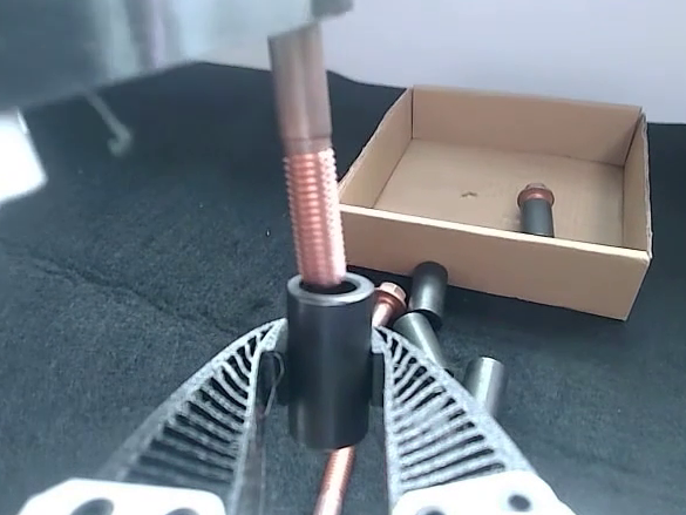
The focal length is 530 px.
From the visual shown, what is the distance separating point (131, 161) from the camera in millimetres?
429

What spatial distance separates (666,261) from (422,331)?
0.151 m

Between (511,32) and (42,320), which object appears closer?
(42,320)

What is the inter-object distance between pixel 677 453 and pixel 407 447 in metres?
0.177

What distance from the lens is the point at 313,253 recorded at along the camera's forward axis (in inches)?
4.14

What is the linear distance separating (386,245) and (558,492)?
0.441ft

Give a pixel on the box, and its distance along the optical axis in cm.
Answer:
[440,174], 36.8 cm

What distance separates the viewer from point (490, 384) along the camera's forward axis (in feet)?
0.747

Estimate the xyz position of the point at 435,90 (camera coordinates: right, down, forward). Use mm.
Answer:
(66, -119, 379)

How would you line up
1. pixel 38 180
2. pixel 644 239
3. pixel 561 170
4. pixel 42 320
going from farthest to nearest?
pixel 38 180 > pixel 561 170 > pixel 42 320 > pixel 644 239

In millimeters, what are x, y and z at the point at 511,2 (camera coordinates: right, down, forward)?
(126, -191, 398)

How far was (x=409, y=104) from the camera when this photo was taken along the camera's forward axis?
0.385m

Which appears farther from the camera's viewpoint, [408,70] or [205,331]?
[408,70]

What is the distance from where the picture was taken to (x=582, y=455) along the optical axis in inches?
8.47

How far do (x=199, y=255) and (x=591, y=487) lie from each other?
24.1 centimetres

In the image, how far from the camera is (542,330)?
263 mm

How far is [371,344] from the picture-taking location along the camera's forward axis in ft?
0.377

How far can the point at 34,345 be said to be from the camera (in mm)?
293

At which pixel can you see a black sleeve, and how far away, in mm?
[328,363], 109 mm
